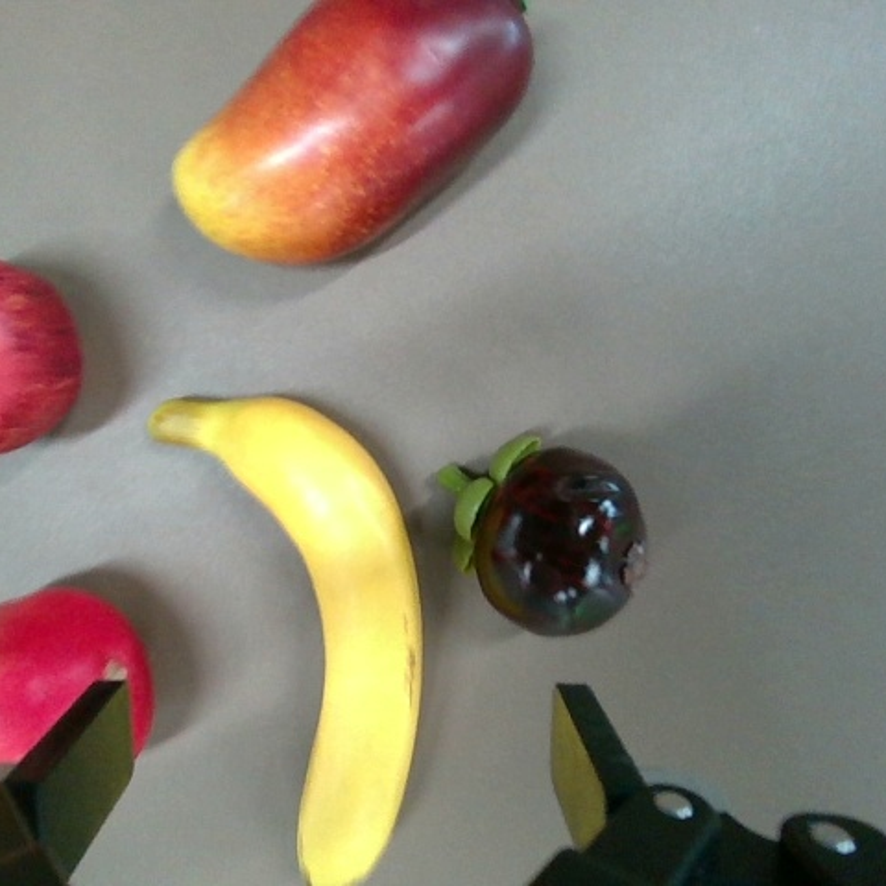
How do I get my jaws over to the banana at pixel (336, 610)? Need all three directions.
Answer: 6 mm to the left / 2 mm up / 78 mm forward
